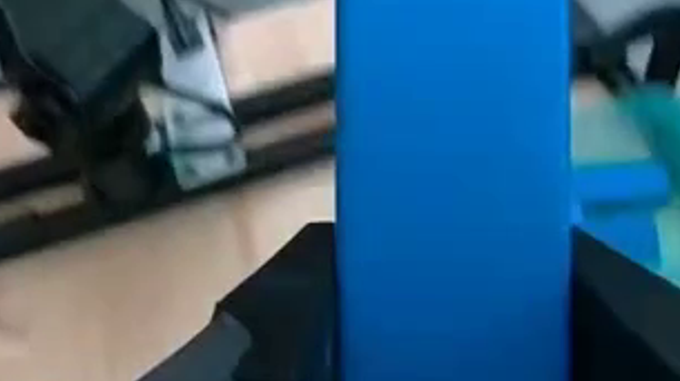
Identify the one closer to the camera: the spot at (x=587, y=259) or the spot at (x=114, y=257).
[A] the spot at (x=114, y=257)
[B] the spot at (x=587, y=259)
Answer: B
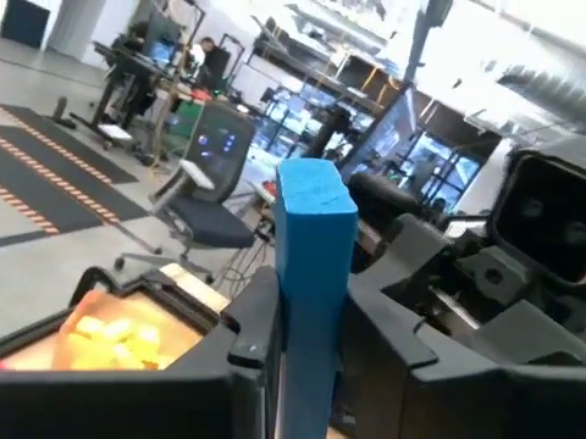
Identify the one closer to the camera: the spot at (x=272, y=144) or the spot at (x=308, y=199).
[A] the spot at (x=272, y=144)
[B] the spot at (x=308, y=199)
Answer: B
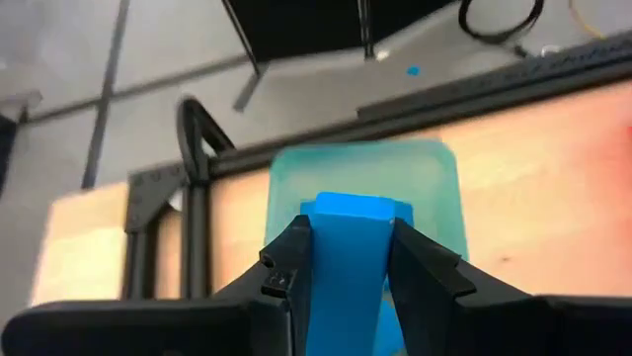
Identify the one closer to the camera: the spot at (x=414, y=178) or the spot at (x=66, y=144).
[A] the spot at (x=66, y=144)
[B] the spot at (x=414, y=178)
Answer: B
